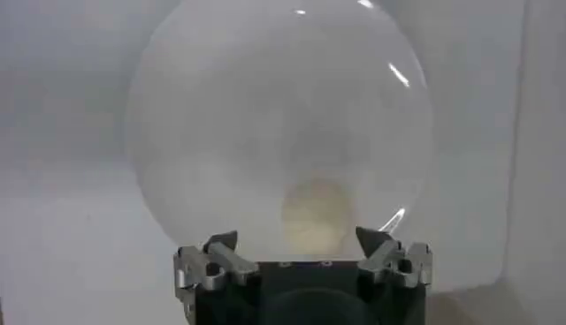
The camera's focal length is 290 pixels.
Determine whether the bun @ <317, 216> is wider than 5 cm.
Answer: Yes.
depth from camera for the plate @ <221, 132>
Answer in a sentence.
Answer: The camera sees the plate @ <221, 132> at a depth of 291 mm.
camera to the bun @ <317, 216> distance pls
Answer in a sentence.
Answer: The estimated depth of the bun @ <317, 216> from the camera is 322 mm.
